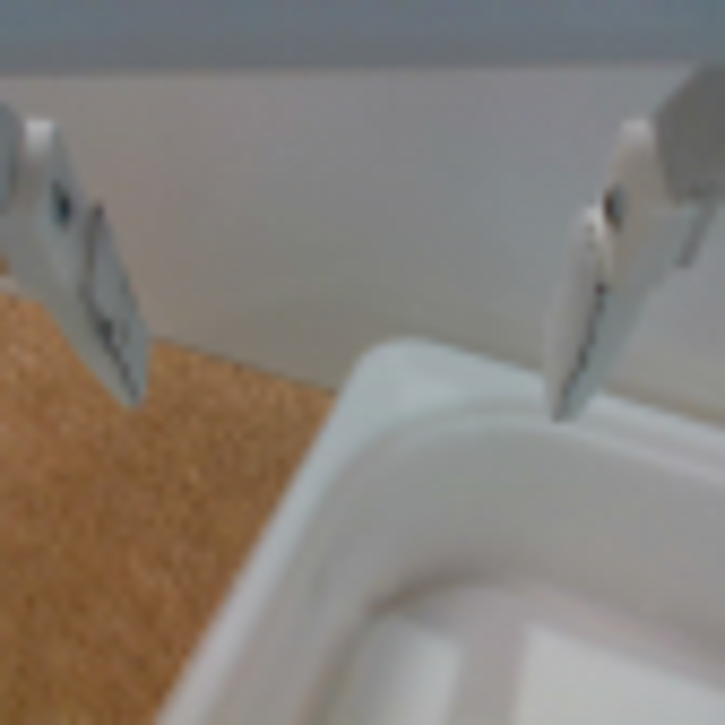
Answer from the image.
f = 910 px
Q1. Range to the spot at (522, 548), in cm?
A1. 38.8

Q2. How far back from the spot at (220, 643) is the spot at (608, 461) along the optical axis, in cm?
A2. 9.2

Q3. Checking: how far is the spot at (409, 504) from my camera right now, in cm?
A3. 35.8

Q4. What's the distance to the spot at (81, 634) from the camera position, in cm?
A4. 36.1

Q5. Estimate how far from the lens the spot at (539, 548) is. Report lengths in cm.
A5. 38.6

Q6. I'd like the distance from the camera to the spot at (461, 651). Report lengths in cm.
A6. 37.0

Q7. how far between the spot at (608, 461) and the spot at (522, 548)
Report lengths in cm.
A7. 6.2

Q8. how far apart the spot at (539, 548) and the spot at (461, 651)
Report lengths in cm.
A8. 5.4

